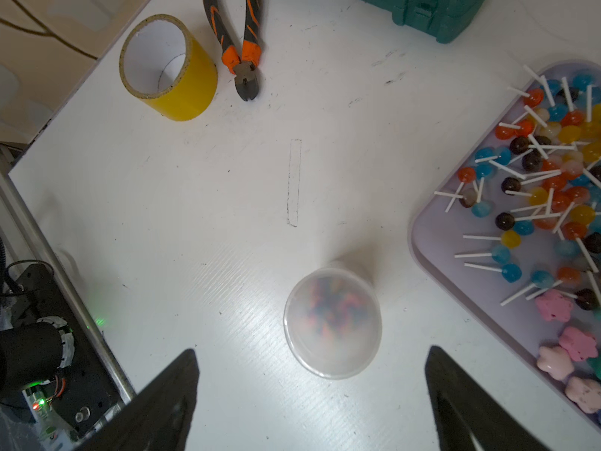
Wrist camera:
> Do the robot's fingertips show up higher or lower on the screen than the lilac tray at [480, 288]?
Lower
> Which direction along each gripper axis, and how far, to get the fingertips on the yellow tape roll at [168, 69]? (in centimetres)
16.8 cm to the left, then 10.4 cm up, then 28.2 cm forward
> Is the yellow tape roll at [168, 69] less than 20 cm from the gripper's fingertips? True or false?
False
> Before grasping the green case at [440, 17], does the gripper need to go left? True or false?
False
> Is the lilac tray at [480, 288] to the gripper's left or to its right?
Right
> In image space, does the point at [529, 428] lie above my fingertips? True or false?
False
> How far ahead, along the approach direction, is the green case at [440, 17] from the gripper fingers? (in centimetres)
21.7 cm
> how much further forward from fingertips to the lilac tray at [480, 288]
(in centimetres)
11.5 cm
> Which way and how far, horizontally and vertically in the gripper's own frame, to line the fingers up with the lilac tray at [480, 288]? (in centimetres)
15.5 cm to the right, then 6.3 cm down
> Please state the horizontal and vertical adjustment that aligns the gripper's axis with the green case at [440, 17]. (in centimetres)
11.9 cm to the right, then 13.9 cm up
